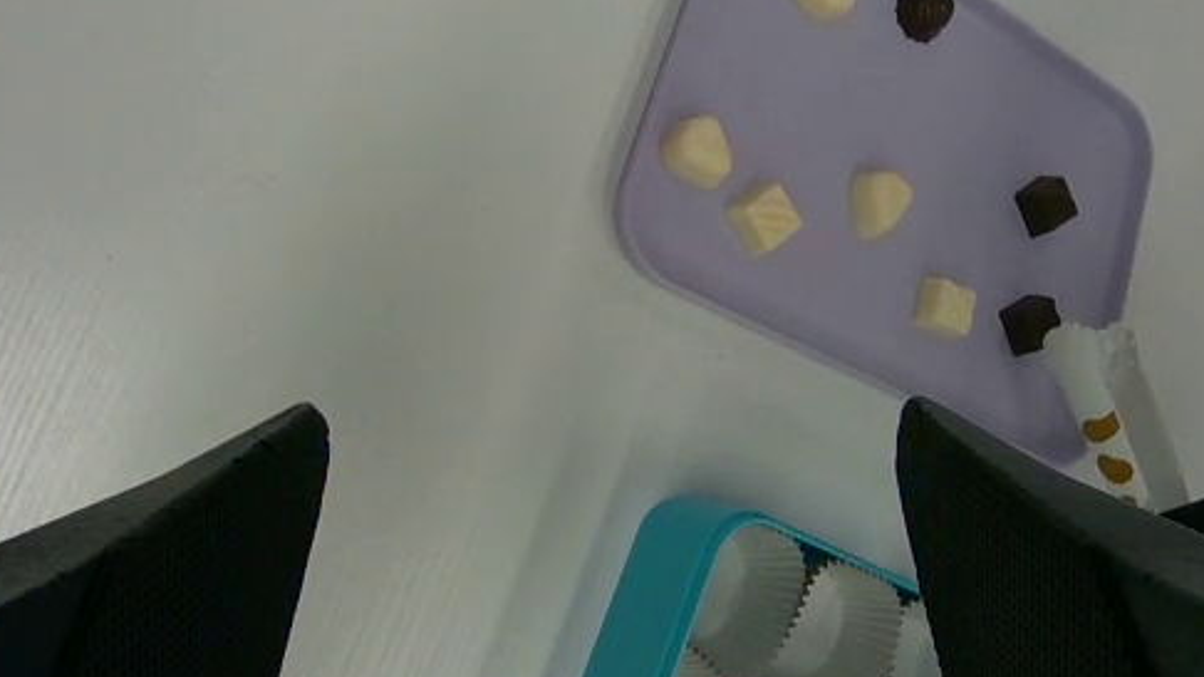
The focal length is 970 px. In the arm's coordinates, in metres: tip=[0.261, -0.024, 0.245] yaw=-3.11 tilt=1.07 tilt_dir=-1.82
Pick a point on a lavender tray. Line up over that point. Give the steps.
Lavender tray: at (798, 95)
Going straight down, the gripper lands at: (327, 415)
Error right in the image ≈ 0.214 m
Error up in the image ≈ 0.150 m
Image right, in the arm's axes = (cos(yaw), sin(yaw)) = (cos(-3.11), sin(-3.11)) = (-1.000, -0.032)
Image up, in the arm's axes = (-sin(yaw), cos(yaw)) = (0.032, -1.000)
Move = error right · image right + error up · image up = 0.214 · (-1.000, -0.032) + 0.150 · (0.032, -1.000) = (-0.209, -0.157) m
Target = tip + move = (0.261, -0.024) + (-0.209, -0.157) = (0.052, -0.181) m
Length of the move = √((-0.209)² + (-0.157)²) = 0.261 m
Lined up before the move (within 0.02 m)? 0.261 ≥ 0.02, so no
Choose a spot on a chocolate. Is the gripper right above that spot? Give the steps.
Chocolate: at (878, 204)
Going straight down, the gripper lands at: (327, 415)
Error right in the image ≈ 0.250 m
Error up in the image ≈ 0.098 m
Image right, in the arm's axes = (cos(yaw), sin(yaw)) = (cos(-3.11), sin(-3.11)) = (-1.000, -0.032)
Image up, in the arm's axes = (-sin(yaw), cos(yaw)) = (0.032, -1.000)
Move = error right · image right + error up · image up = 0.250 · (-1.000, -0.032) + 0.098 · (0.032, -1.000) = (-0.247, -0.106) m
Target = tip + move = (0.261, -0.024) + (-0.247, -0.106) = (0.014, -0.130) m
Length of the move = √((-0.247)² + (-0.106)²) = 0.269 m
Lined up (within 0.02 m)? 0.269 ≥ 0.02, so no
